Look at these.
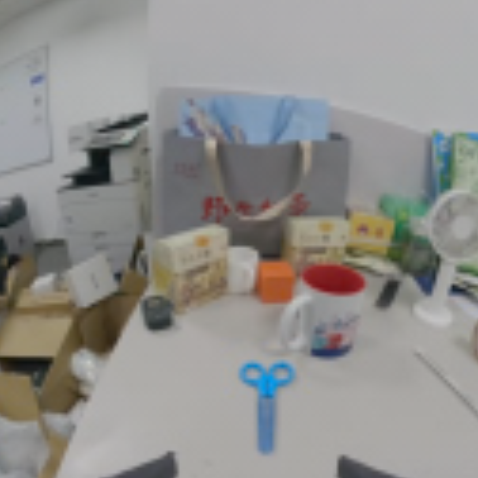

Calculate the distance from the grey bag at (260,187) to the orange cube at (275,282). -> roughly 6.3 inches
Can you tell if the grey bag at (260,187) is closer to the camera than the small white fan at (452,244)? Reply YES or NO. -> NO
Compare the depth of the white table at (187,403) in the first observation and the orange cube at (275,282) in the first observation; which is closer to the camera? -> the white table
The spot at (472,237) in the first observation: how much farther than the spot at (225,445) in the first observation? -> roughly 5.0 inches
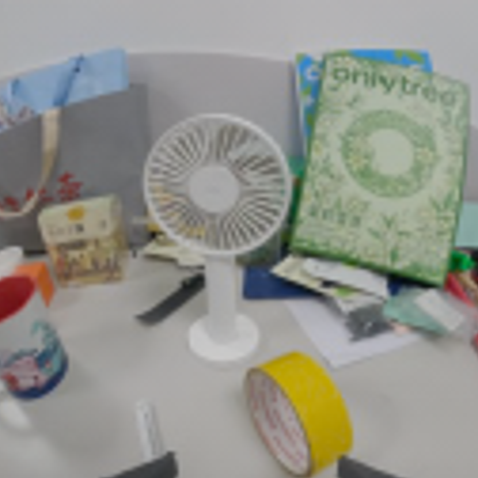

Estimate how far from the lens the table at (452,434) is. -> roughly 8.0 inches
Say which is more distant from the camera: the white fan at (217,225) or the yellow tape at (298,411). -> the white fan
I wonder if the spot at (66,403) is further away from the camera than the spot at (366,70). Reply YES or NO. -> NO
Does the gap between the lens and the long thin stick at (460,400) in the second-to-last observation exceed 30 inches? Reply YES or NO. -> NO
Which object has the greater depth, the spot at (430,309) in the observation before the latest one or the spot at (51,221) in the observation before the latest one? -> the spot at (51,221) in the observation before the latest one
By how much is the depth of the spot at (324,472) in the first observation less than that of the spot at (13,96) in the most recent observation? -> 6.7 inches
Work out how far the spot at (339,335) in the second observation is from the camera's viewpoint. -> roughly 12.7 inches
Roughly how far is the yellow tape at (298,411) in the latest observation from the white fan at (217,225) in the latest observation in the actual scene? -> roughly 5.7 inches
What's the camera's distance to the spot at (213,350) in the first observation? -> roughly 16.1 inches
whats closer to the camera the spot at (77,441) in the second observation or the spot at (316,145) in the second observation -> the spot at (77,441) in the second observation
